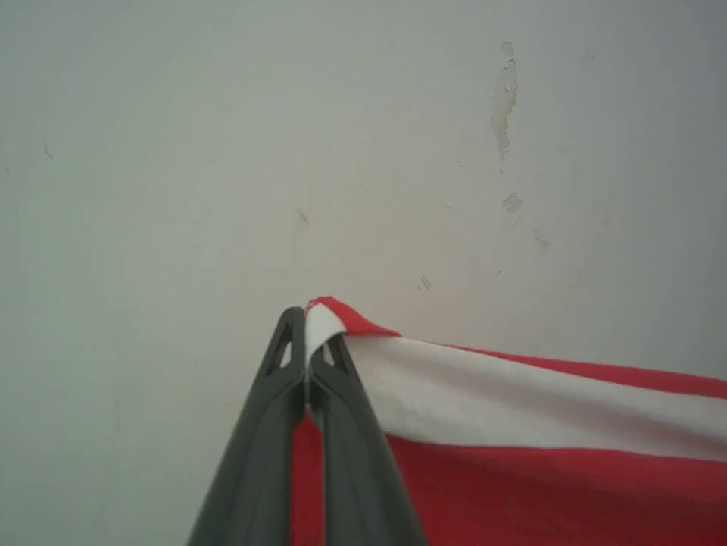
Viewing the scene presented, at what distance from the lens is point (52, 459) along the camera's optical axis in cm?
31.2

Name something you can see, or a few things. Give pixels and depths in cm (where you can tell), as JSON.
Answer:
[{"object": "white wall", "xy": [139, 151], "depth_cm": 27.3}, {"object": "garment", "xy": [556, 470]}]

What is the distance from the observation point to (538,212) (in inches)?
13.25

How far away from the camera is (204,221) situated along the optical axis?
0.291m

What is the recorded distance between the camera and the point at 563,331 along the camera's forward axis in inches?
14.30

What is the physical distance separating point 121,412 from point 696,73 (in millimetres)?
599

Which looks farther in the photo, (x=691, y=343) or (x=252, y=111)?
(x=691, y=343)

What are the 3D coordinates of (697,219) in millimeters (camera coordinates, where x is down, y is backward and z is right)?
(-49, -365, 306)

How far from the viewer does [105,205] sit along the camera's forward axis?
275 mm

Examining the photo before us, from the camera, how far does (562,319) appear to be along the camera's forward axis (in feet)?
1.183

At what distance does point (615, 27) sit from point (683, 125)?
4.22 inches

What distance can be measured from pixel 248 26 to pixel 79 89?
13.9cm

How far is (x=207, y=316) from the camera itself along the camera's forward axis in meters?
0.307

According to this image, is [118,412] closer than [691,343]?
Yes

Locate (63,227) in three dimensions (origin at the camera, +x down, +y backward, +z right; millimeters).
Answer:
(-37, -273, -243)

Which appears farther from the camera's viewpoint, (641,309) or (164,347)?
(641,309)

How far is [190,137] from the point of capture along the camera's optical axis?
0.278 m

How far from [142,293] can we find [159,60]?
18.6 centimetres
